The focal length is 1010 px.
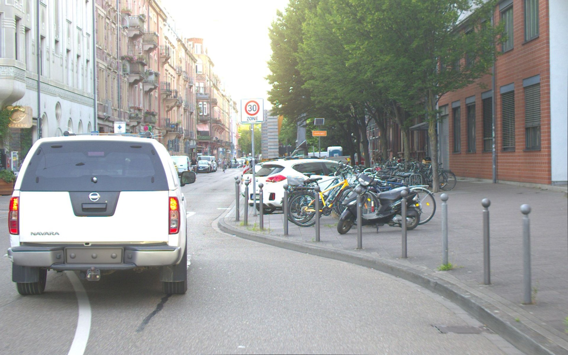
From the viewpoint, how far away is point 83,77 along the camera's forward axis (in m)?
56.7

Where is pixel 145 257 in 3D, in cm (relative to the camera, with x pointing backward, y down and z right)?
(-993, 82, -134)

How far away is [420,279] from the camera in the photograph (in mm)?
12709

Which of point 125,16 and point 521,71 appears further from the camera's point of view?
point 125,16

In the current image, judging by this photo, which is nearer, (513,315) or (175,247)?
(513,315)

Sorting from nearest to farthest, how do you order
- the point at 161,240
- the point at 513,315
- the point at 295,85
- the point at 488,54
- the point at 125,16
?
the point at 513,315, the point at 161,240, the point at 488,54, the point at 295,85, the point at 125,16

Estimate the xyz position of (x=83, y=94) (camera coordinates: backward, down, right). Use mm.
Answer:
(-56310, -4392, -11045)

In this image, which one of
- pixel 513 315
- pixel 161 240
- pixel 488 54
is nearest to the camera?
pixel 513 315

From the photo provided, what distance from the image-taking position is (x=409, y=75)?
3405cm

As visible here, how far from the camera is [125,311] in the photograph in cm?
1016

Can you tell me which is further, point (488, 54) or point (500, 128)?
point (500, 128)

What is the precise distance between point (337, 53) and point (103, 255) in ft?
106

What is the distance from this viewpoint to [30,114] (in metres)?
41.1

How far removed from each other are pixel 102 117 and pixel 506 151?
29.9 metres

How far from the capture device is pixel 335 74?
42467 millimetres

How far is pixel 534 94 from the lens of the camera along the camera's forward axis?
118 ft

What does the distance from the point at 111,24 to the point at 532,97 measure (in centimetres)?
3673

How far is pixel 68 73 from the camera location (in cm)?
5284

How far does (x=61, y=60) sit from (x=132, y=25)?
2373 cm

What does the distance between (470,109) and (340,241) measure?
3180 cm

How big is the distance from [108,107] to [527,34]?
110ft

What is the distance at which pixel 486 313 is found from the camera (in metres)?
9.83

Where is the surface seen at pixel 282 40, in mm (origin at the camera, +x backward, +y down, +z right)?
(-58731, -7700, 46)
